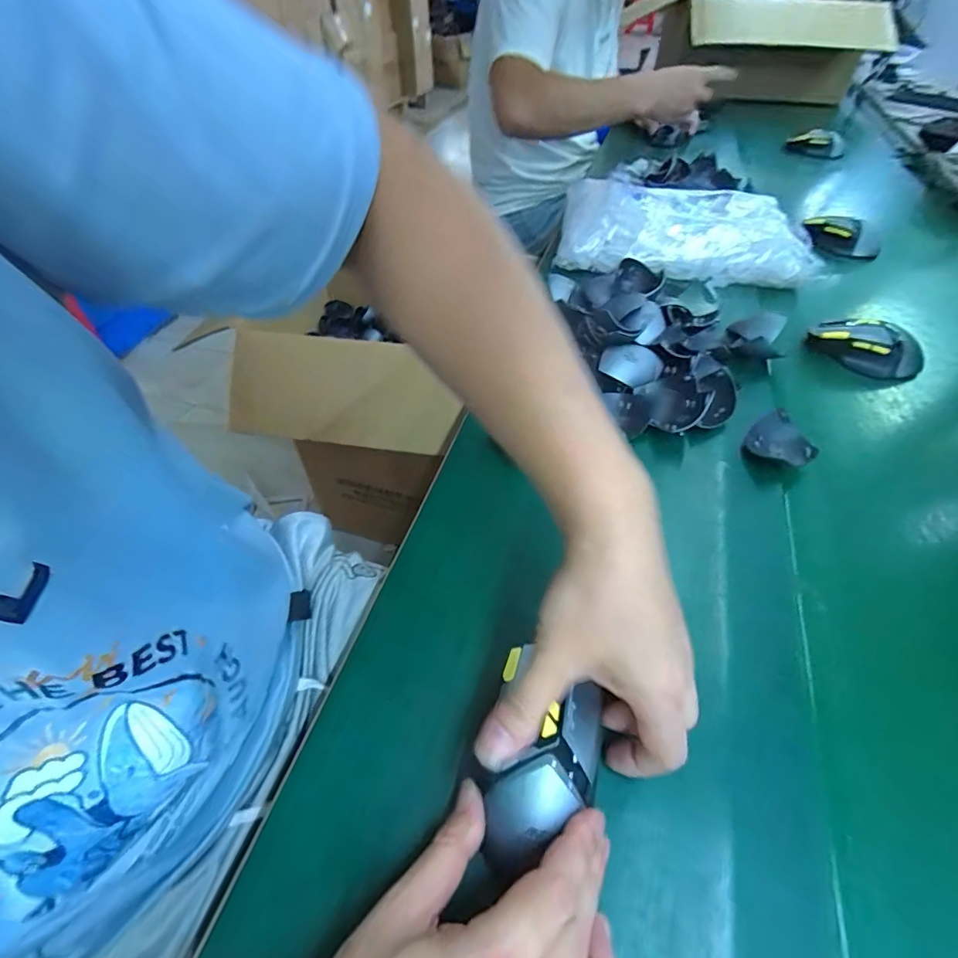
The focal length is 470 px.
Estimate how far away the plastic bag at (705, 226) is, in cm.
68.7
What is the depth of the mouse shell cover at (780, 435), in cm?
43.2
